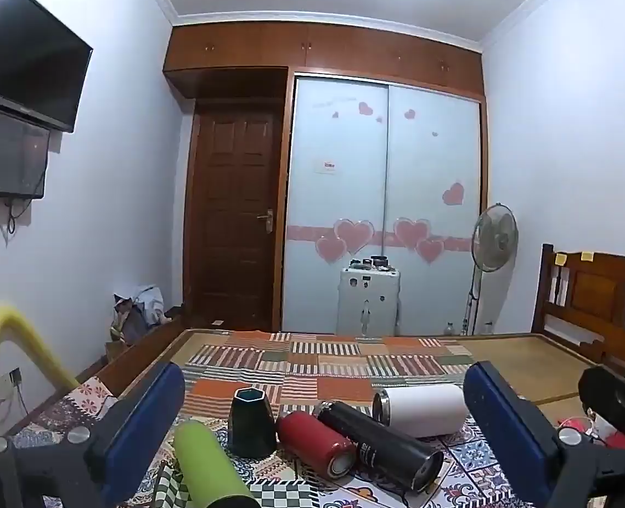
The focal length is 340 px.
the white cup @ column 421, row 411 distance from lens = 0.43 meters.
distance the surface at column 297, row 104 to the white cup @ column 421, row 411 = 2.28 meters.
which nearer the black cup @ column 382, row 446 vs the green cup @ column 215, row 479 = The green cup.
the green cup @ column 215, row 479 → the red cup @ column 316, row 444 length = 0.14 meters.
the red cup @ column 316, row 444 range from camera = 0.37 meters.
